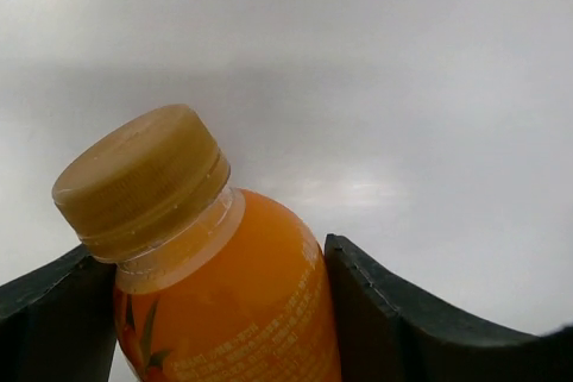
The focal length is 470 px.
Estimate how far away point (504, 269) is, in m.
0.31
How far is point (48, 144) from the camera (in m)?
0.21
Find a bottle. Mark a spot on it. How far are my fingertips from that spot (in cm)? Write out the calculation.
Where the fingertips would meet: pixel (226, 241), depth ≈ 14.9 cm
Bottle: pixel (224, 312), depth ≈ 10.1 cm
Forward = object depth − fingertip depth = 10.1 − 14.9 = -4.8 cm
Right of the fingertips ≈ 0.1 cm
Down from the fingertips ≈ 1.0 cm
Straight-line distance = √(forward² + right² + down²) = √((-4.8)² + 0.1² + 1.0²) = 4.9 cm
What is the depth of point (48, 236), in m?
0.22
